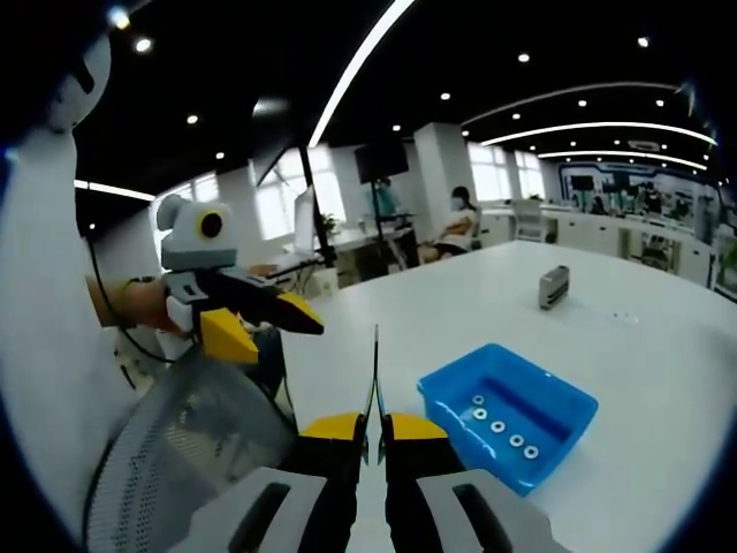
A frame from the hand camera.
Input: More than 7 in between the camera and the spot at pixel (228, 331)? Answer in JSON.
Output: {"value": false}
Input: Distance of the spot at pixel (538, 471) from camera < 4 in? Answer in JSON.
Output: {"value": false}
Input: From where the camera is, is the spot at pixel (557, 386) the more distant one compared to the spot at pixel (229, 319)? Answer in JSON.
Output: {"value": true}
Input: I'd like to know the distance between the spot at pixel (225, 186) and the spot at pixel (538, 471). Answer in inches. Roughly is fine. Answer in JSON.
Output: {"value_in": 181}
